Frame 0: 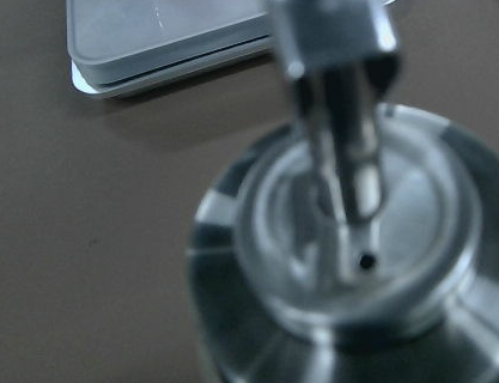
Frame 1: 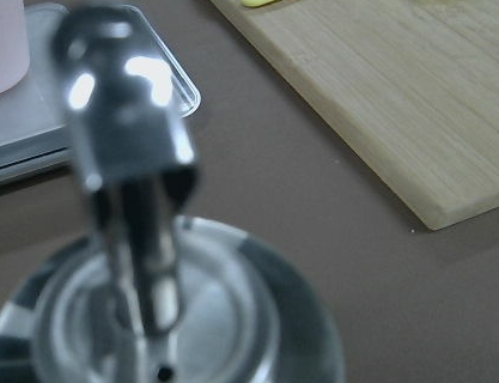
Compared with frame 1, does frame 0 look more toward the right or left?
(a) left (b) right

(a) left

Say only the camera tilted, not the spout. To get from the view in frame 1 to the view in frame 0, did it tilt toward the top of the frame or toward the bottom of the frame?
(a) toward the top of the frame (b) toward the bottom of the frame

(b) toward the bottom of the frame

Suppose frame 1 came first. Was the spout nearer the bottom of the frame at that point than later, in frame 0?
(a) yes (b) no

(a) yes

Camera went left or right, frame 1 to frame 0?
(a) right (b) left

(b) left

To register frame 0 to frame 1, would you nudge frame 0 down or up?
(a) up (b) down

(b) down

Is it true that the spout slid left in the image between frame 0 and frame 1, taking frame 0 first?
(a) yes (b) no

(a) yes

